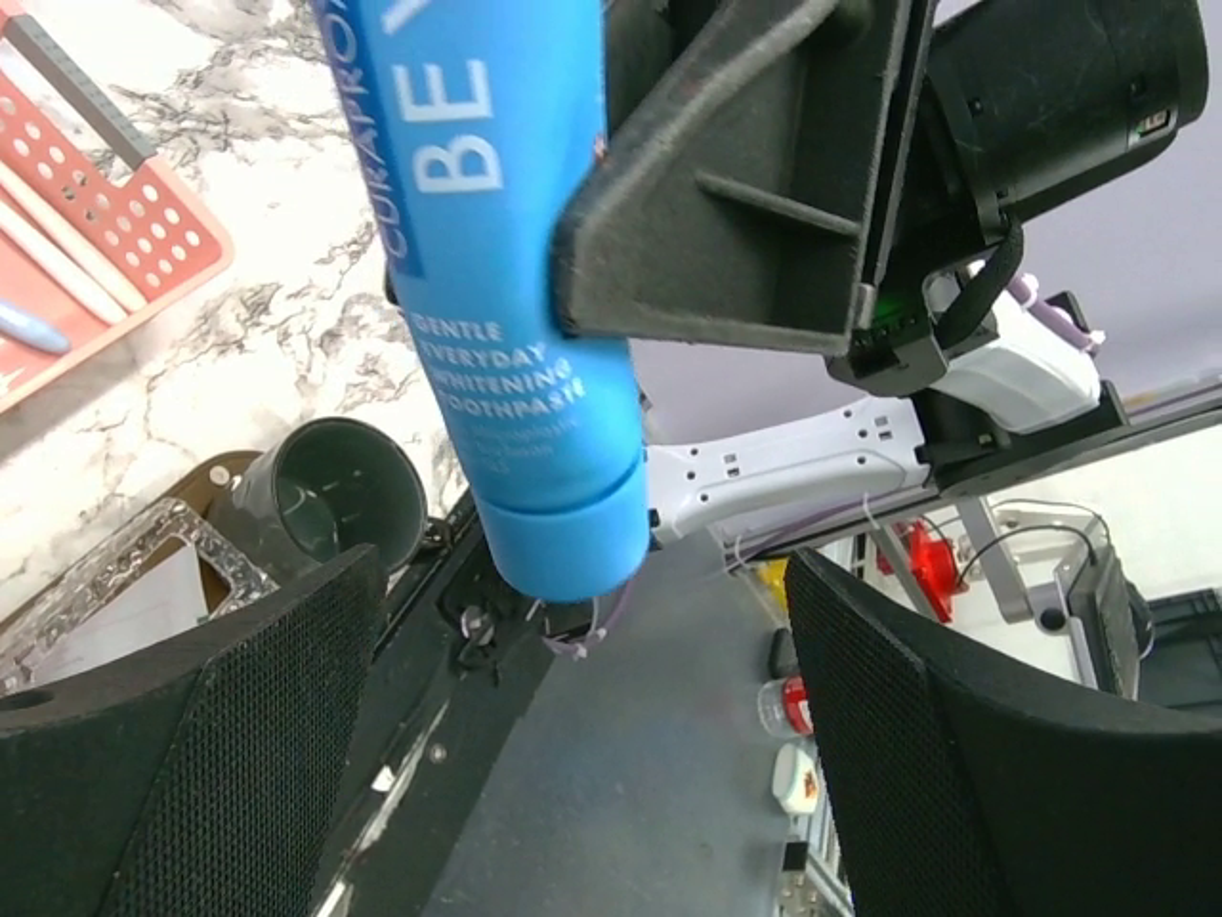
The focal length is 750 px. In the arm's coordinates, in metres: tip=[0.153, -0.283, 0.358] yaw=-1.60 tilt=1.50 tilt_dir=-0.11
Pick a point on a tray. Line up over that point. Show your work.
Tray: pixel (149, 228)
Where the gripper would land: (20, 784)
Error right in the image ≈ -0.062 m, after correcting for the viewing angle (in raw pixels, the point is right of the landing spot)
Error up in the image ≈ 0.278 m
Image right, in the arm's axes = (cos(yaw), sin(yaw)) = (cos(-1.60), sin(-1.60)) = (-0.029, -1.000)
Image up, in the arm's axes = (-sin(yaw), cos(yaw)) = (1.000, -0.029)
Move = error right × image right + error up × image up = -0.062 × (-0.029, -1.000) + 0.278 × (1.000, -0.029) = (0.280, 0.054) m
Goal = tip + move = (0.153, -0.283) + (0.280, 0.054) = (0.433, -0.229) m
Length of the move = √(0.280² + 0.054²) = 0.285 m
Lined up before the move (within 0.02 m)? 0.285 ≥ 0.02, so no
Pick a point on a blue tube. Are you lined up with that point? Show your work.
Blue tube: pixel (472, 96)
Where the gripper would land: (20, 784)
Error right in the image ≈ -0.075 m, after correcting for the viewing angle (in raw pixels, the point is right of the landing spot)
Error up in the image ≈ 0.008 m
Image right, in the arm's axes = (cos(yaw), sin(yaw)) = (cos(-1.60), sin(-1.60)) = (-0.029, -1.000)
Image up, in the arm's axes = (-sin(yaw), cos(yaw)) = (1.000, -0.029)
Move = error right × image right + error up × image up = -0.075 × (-0.029, -1.000) + 0.008 × (1.000, -0.029) = (0.010, 0.075) m
Goal = tip + move = (0.153, -0.283) + (0.010, 0.075) = (0.163, -0.208) m
Length of the move = √(0.010² + 0.075²) = 0.076 m
Lined up (within 0.02 m)? 0.076 ≥ 0.02, so no
